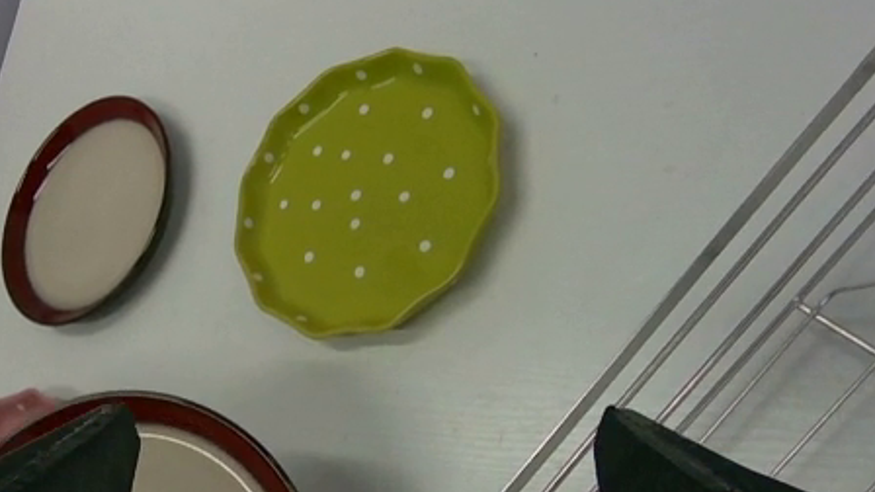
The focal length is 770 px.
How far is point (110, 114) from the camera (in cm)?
66.2
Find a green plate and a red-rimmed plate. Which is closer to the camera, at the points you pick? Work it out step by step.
Green plate: pixel (370, 186), depth ≈ 49.8 cm
Red-rimmed plate: pixel (86, 215), depth ≈ 64.9 cm
Compare the depths: 49.8 < 64.9
Answer: green plate
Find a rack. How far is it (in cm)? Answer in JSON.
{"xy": [825, 358], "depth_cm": 34.4}
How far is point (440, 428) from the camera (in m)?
0.435
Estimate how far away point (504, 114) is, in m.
0.469
